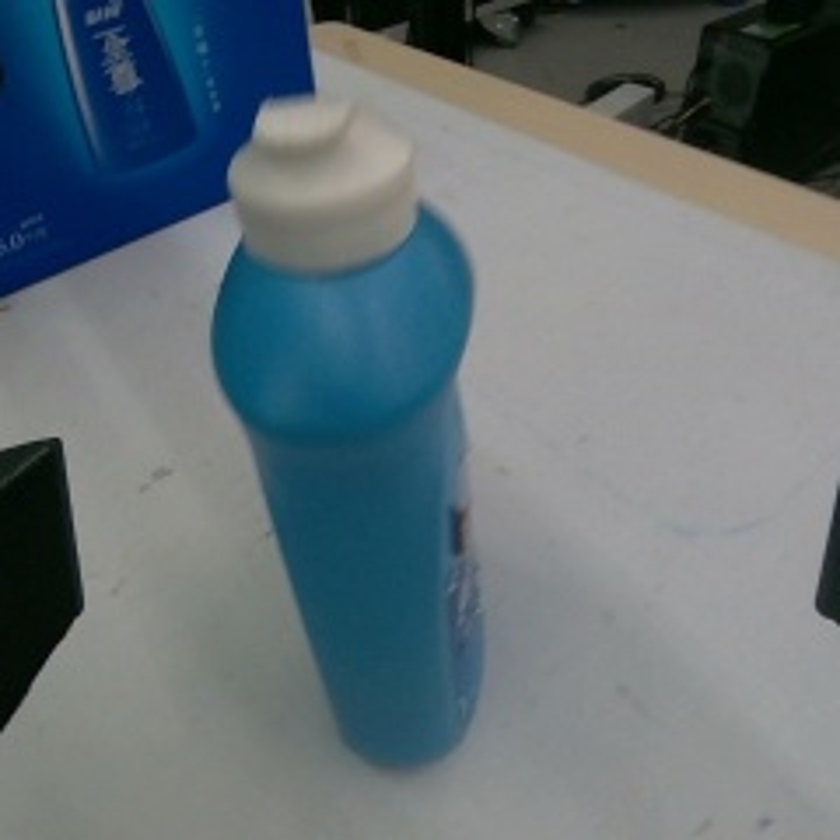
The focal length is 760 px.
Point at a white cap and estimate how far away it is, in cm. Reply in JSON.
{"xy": [323, 166], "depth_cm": 13.0}
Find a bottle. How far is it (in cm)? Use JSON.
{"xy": [344, 295], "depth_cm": 13.5}
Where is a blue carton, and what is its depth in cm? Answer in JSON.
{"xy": [61, 110], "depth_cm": 41.8}
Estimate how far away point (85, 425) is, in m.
0.37
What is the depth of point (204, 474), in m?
0.34
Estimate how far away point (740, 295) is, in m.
0.39
